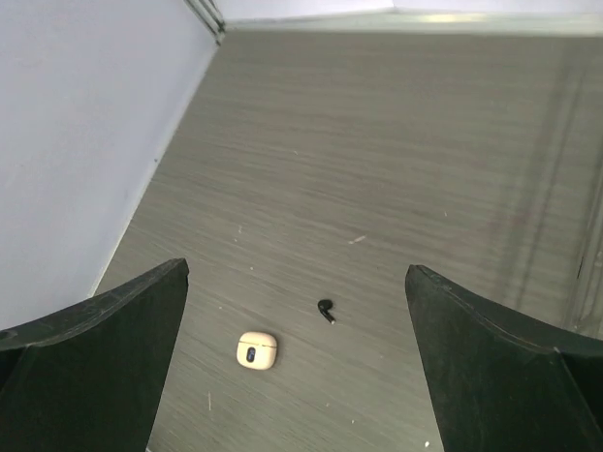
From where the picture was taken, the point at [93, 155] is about 0.679 meters away.
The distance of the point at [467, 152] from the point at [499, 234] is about 0.112 meters.
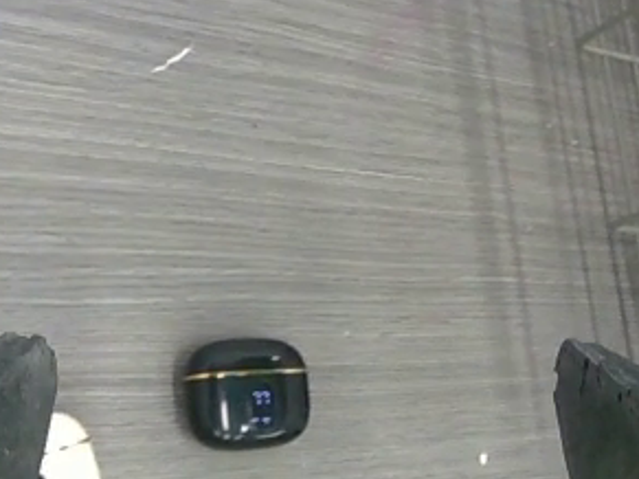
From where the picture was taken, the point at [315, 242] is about 0.401 meters away.
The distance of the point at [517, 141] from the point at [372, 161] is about 0.106 meters.
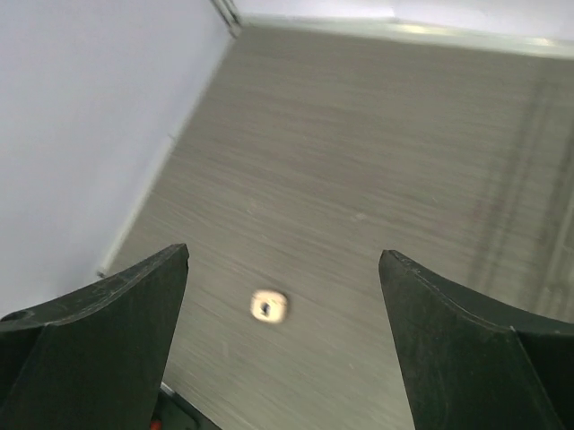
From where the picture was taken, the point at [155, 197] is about 0.708 meters away.
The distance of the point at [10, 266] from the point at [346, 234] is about 0.590 meters.
